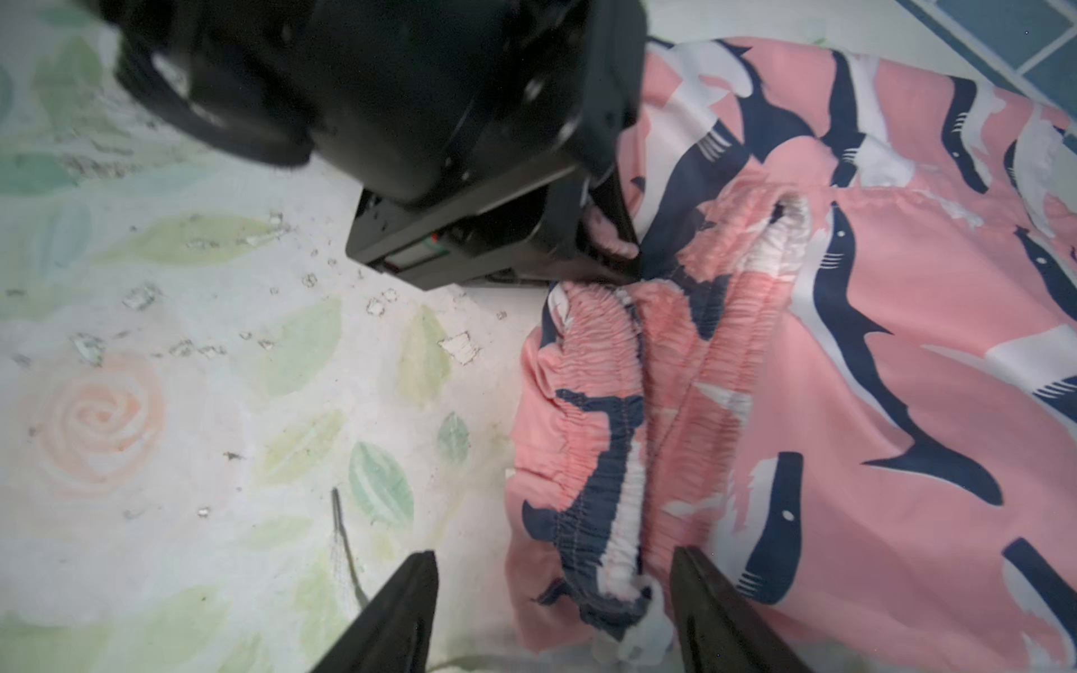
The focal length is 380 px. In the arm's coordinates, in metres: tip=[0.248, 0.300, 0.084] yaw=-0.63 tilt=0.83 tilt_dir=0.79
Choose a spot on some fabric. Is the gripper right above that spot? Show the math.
Fabric: at (805, 408)
Spot straight below the gripper: (522, 538)
Error right in the image ≈ 0.105 m
Error up in the image ≈ 0.043 m
Image right, in the arm's axes = (cos(yaw), sin(yaw)) = (cos(-0.63), sin(-0.63)) = (0.808, -0.589)
Image up, in the arm's axes = (-sin(yaw), cos(yaw)) = (0.589, 0.808)
Move = error right · image right + error up · image up = 0.105 · (0.808, -0.589) + 0.043 · (0.589, 0.808) = (0.110, -0.027) m
New position = tip + move = (0.248, 0.300) + (0.110, -0.027) = (0.358, 0.273) m
Distance to move = √(0.110² + (-0.027)²) = 0.113 m
Lined up (within 0.02 m)? 0.113 ≥ 0.02, so no
